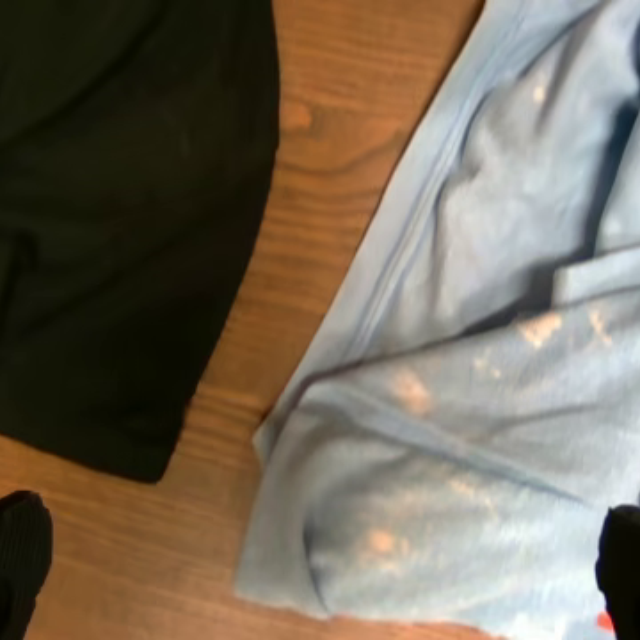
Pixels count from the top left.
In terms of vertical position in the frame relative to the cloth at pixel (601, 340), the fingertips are further down.
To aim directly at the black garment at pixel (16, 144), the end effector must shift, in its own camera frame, up.
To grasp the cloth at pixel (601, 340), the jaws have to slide right.
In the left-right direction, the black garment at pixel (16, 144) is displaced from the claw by 127 mm left.
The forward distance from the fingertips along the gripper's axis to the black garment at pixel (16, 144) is 170 mm.
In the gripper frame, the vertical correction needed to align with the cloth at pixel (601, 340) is 20 mm down.
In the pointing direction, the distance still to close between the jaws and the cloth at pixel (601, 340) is 104 mm.
